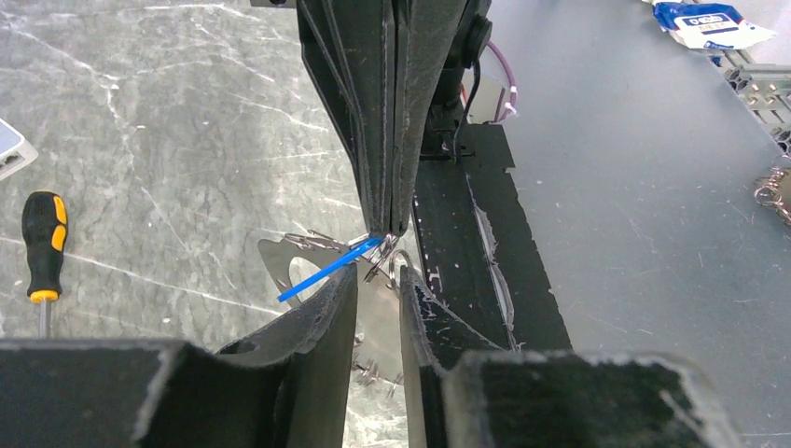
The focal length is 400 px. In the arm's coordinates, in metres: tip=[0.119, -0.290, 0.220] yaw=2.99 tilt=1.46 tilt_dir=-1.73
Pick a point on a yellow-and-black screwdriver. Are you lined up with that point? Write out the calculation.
Yellow-and-black screwdriver: pixel (45, 221)
Where the gripper would land, going straight down: (378, 273)
Gap right in the picture ≈ -0.281 m
Gap up in the picture ≈ 0.119 m
Picture right, in the arm's axes = (cos(yaw), sin(yaw)) = (cos(2.99), sin(2.99)) = (-0.989, 0.151)
Picture up, in the arm's axes = (-sin(yaw), cos(yaw)) = (-0.151, -0.989)
Move = gap right * picture right + gap up * picture up = -0.281 * (-0.989, 0.151) + 0.119 * (-0.151, -0.989) = (0.260, -0.160) m
New position = tip + move = (0.119, -0.290) + (0.260, -0.160) = (0.379, -0.450) m
Distance to move = sqrt(0.260^2 + (-0.160)^2) = 0.305 m
Lined up (within 0.02 m)? 0.305 >= 0.02, so no
